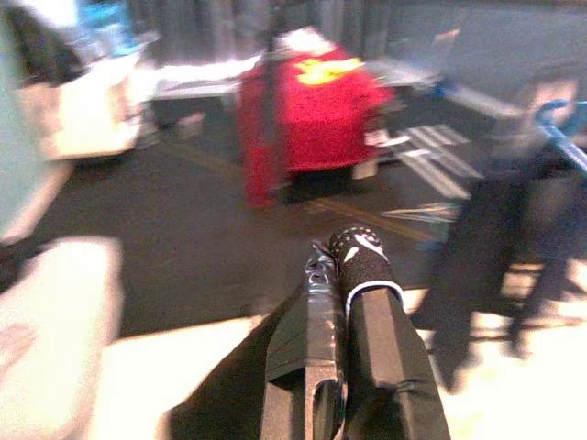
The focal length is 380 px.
Camera-to-spot at (570, 344) range?
The depth is 103.2 centimetres.
Less than 130 centimetres from the camera: is that where the spot at (31, 397) is? Yes or no?
Yes.
Which is further off, the spot at (54, 358) or the spot at (488, 418)?
The spot at (488, 418), it's more distant.
What is the true 3D distance from the spot at (54, 358) to the spot at (488, 418)?
Estimated: 91.4 centimetres.
